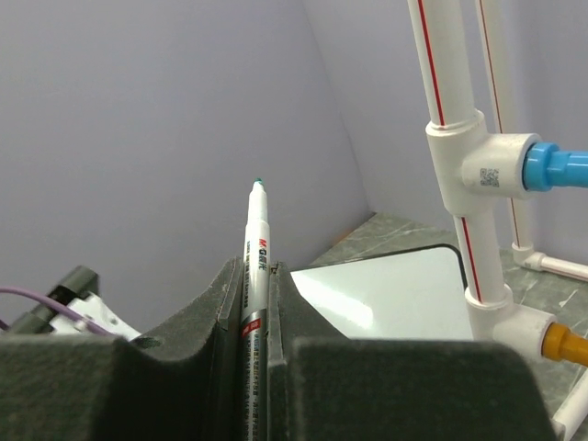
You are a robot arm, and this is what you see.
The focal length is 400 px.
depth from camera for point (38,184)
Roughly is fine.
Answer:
Roughly 68 cm.
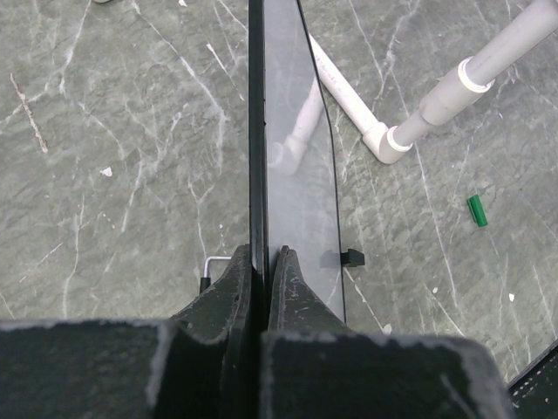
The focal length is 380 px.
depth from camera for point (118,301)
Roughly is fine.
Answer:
Roughly 38 cm.
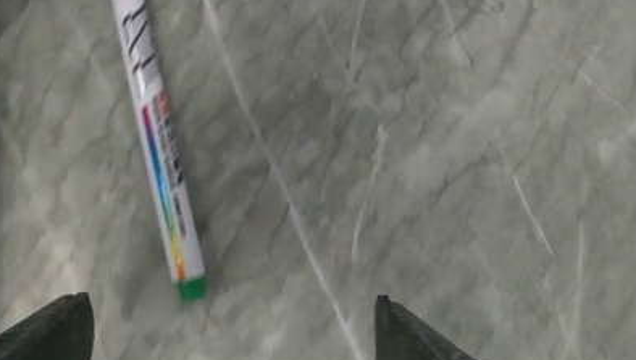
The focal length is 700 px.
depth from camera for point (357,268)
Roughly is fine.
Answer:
Roughly 24 cm.
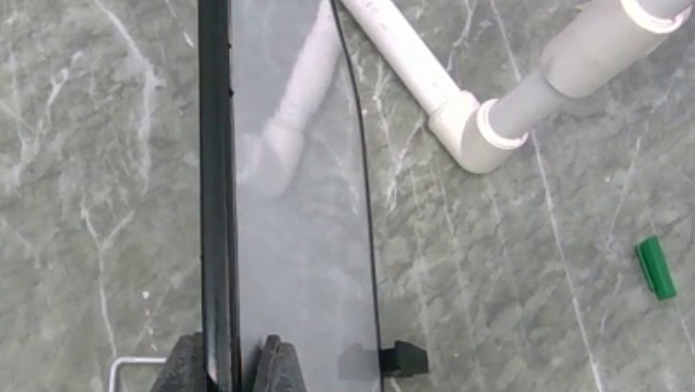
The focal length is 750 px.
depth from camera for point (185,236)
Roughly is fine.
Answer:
Roughly 43 cm.
